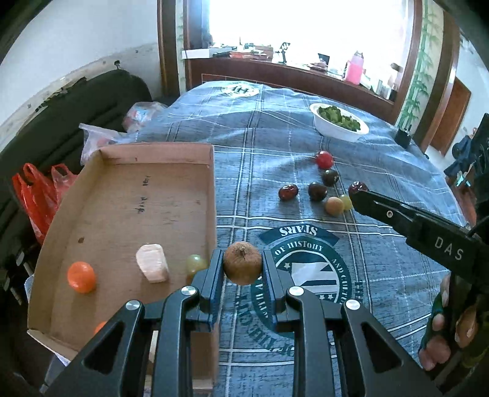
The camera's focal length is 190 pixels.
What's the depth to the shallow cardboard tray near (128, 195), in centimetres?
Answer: 23.1 centimetres
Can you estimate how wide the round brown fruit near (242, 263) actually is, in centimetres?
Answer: 2.3 centimetres
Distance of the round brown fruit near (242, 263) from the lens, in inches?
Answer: 4.1 inches
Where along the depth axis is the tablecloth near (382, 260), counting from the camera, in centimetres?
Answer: 19.8 centimetres
